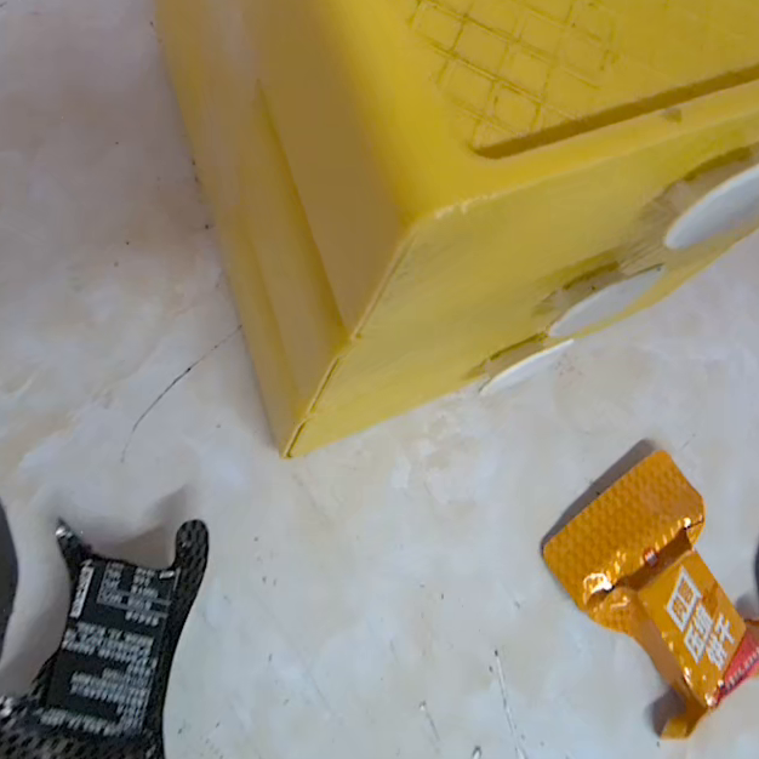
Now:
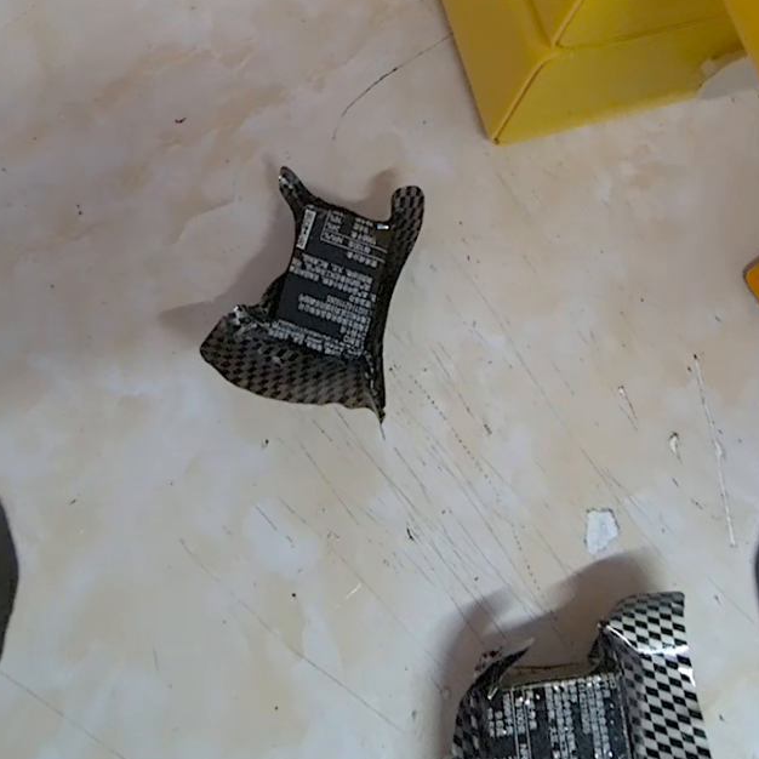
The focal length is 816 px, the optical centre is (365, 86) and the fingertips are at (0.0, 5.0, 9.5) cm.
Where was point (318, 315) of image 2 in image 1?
[93, 696]
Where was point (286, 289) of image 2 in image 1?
[58, 670]
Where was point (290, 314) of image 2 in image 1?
[63, 700]
